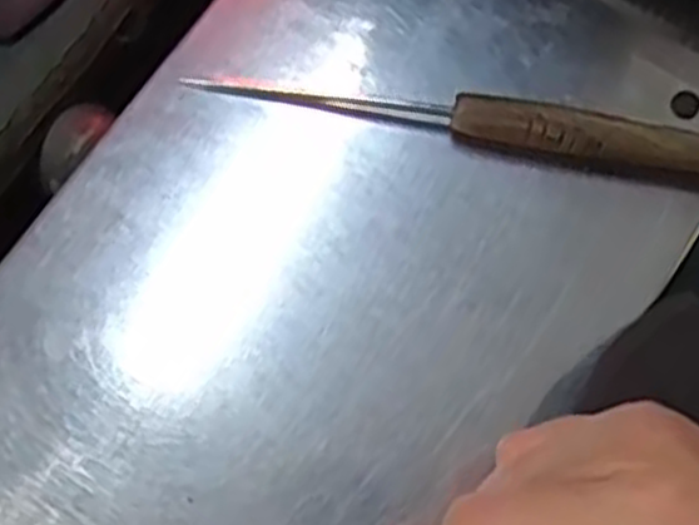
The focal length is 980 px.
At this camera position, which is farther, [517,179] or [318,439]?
[517,179]

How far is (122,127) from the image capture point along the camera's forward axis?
0.363m

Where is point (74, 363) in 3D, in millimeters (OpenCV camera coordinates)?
(-94, 35, 331)

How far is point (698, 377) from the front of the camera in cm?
34.2

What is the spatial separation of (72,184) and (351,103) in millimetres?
106

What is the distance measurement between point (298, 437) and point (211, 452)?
0.030 metres

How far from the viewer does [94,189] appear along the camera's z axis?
13.98 inches

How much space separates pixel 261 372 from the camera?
0.331m

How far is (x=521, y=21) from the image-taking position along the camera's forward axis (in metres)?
0.381

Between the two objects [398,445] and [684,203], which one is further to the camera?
[684,203]

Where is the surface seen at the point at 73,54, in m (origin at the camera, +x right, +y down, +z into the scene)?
(-0.110, -0.082, 0.392)

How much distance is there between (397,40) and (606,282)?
0.119 meters

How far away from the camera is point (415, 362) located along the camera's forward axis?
0.334 m

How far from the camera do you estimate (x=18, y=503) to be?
0.316 metres

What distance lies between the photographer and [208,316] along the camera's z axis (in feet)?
1.107

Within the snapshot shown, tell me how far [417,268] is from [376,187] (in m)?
0.034

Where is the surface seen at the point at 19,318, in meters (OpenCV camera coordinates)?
(-0.114, 0.019, 0.336)

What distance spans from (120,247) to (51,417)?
6.4 centimetres

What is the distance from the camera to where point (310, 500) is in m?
0.319

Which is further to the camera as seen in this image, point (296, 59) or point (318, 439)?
point (296, 59)

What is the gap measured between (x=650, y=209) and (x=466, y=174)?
6.8 centimetres
